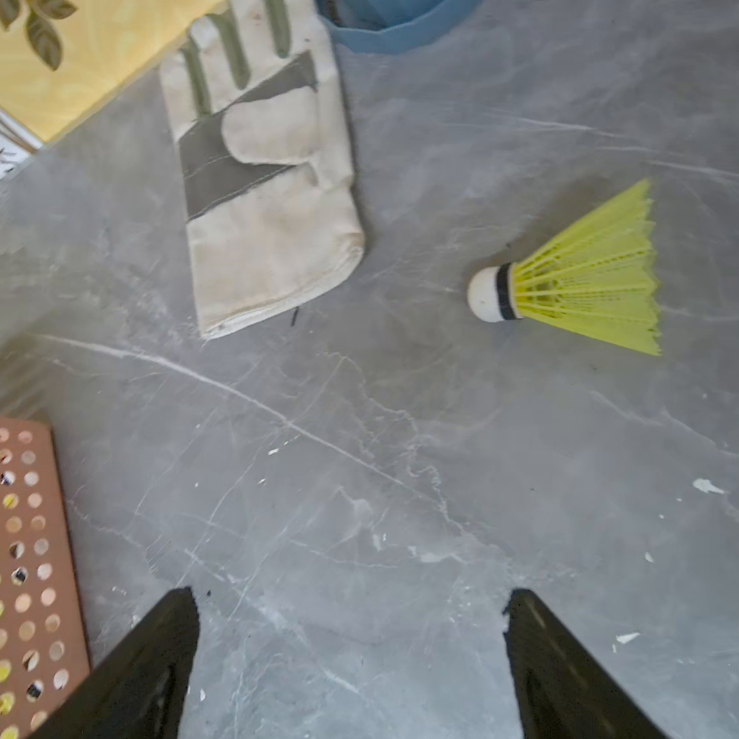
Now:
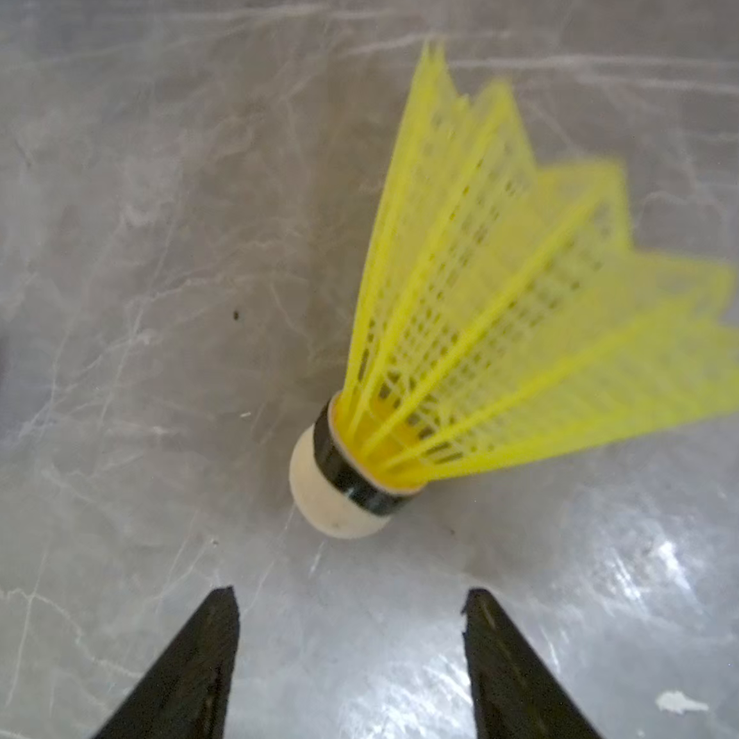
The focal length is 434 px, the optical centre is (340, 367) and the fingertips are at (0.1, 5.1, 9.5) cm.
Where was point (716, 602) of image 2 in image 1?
out of view
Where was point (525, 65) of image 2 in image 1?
[686, 168]
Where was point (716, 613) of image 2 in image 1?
[737, 439]
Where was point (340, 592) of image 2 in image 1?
[521, 387]
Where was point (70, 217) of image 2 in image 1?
[437, 188]
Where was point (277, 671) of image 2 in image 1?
[472, 423]
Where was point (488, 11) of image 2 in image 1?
[673, 144]
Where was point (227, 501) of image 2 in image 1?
[473, 330]
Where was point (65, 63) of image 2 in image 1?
[458, 127]
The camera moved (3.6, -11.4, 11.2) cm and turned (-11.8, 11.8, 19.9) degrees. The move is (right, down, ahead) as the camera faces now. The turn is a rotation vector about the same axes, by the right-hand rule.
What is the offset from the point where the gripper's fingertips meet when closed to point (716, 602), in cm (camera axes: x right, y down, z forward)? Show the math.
In image 1: out of view, so can't triangulate
Estimated depth ≈ 9.6 cm
Right of the camera ≈ 8.3 cm
Down from the camera ≈ 4.9 cm
Offset = (right, down, depth) - fingertips = (8.3, 4.9, 9.6) - (0.1, 5.1, 9.5) = (8.2, -0.2, 0.1) cm
Between the fingers? no
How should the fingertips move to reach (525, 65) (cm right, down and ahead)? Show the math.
In image 1: (686, 168)
Lens distortion: small, but non-square pixels can throw off triangulation
Estimated depth ≈ 9.5 cm
Right of the camera ≈ 4.0 cm
Down from the camera ≈ -6.2 cm
Offset = (right, down, depth) - fingertips = (4.0, -6.2, 9.5) - (0.1, 5.1, 9.5) = (3.9, -11.3, 0.0) cm
Between the fingers? no
